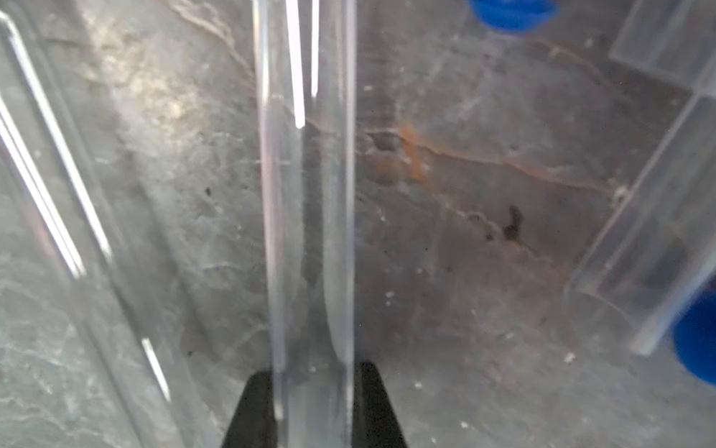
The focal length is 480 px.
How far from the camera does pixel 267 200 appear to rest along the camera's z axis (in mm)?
86

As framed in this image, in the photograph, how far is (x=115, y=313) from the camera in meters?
0.098

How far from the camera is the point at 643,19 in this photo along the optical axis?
3.00 inches

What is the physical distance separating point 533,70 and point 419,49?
1.9cm

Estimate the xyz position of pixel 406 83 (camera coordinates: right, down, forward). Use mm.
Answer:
(8, -22, 78)

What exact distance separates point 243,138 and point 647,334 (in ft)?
0.287

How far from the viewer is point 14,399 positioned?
0.352 feet

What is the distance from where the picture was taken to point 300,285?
0.094 meters

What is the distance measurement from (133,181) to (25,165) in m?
0.020

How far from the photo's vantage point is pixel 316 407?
0.106m

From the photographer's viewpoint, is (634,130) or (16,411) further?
(16,411)

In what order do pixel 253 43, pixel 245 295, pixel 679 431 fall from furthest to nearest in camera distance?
pixel 679 431
pixel 245 295
pixel 253 43

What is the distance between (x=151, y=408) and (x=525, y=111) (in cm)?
9.6

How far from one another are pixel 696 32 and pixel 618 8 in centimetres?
1.3

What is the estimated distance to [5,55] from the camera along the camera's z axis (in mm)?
71

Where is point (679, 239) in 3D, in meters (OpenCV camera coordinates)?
(0.058, 0.001, 0.096)

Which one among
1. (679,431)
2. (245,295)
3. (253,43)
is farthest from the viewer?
(679,431)

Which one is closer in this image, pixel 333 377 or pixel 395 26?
pixel 395 26

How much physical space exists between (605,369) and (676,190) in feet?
0.127

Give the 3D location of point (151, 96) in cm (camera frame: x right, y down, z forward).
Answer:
(-3.5, -2.0, 7.6)

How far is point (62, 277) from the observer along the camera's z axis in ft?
0.304

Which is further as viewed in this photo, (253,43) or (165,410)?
(165,410)

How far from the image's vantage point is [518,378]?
111mm
